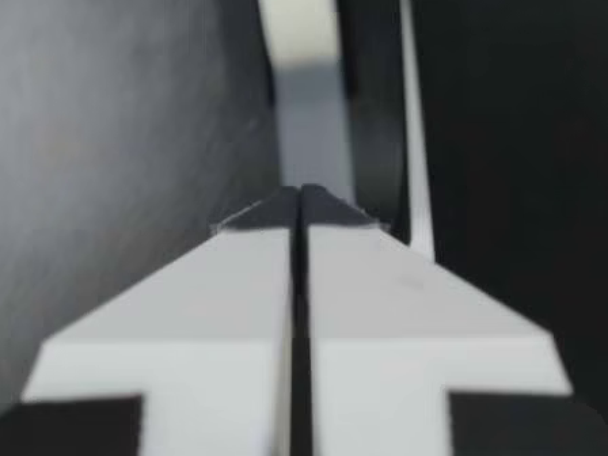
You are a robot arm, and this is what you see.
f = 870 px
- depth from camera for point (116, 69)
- 291 mm.
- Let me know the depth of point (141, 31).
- 289 mm.
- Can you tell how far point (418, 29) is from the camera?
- 277 mm.
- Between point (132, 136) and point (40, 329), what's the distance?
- 77 mm.
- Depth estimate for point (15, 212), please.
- 302 mm.
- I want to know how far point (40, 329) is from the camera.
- 306 mm.
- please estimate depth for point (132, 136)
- 292 mm.
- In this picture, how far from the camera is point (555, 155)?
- 276 mm.
